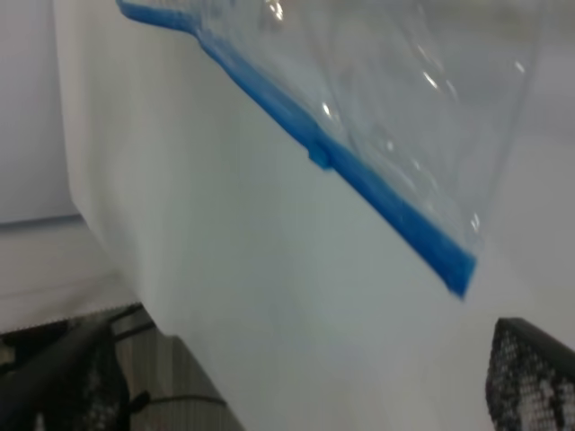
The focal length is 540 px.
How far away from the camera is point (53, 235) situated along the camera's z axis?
134.7 cm

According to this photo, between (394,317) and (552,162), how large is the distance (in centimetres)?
9.7

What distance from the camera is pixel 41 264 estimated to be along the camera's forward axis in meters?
1.377

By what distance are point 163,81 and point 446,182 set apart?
29.1 cm

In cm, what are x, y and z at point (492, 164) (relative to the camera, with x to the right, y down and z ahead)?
(6.9, -1.8, 18.1)

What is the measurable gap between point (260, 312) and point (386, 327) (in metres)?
0.119

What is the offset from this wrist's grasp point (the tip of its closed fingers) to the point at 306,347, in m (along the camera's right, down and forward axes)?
(0.007, 0.040, 0.179)

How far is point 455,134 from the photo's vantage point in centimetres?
19.2

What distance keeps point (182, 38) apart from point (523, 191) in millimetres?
281

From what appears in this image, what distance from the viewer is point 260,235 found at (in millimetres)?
327

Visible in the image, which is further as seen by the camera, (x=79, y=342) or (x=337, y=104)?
(x=337, y=104)

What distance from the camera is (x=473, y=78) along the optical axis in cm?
18.2

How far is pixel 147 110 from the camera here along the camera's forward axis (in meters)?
0.468

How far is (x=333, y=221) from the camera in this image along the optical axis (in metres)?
0.260

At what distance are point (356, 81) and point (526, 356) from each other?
0.151m

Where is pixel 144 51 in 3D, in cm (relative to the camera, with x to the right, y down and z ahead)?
(-11.7, -13.9, 45.2)

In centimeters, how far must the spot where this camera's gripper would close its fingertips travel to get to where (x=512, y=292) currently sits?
9.4

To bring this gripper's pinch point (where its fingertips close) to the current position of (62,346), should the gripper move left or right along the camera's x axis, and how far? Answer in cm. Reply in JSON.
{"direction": "left", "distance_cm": 4.7}

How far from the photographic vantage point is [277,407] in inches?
13.39

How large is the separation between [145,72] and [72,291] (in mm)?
1132

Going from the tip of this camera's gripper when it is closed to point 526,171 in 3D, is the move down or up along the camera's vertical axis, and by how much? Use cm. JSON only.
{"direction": "up", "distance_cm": 4.6}

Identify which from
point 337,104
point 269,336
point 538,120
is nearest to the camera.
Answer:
point 538,120

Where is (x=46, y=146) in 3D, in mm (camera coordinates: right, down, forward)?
(-349, -106, 798)

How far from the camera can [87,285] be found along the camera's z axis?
146.1 centimetres

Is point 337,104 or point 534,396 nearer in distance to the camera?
point 534,396

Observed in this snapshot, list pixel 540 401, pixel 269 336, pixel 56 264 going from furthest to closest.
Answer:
pixel 56 264 > pixel 269 336 > pixel 540 401
